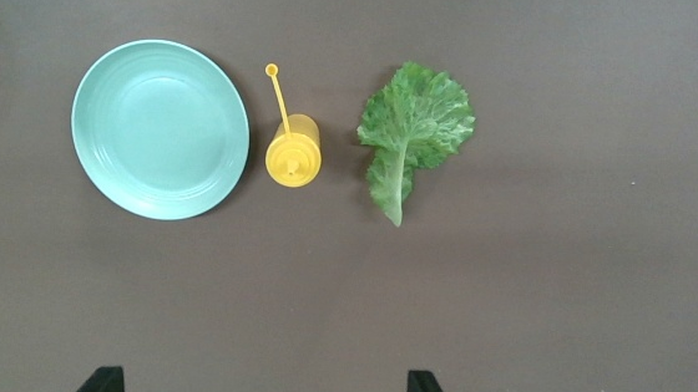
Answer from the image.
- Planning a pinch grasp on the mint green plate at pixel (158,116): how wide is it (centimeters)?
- 19.7cm
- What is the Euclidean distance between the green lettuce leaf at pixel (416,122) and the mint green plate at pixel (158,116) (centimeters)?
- 28.7cm
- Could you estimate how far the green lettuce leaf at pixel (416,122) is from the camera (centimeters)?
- 52.0cm
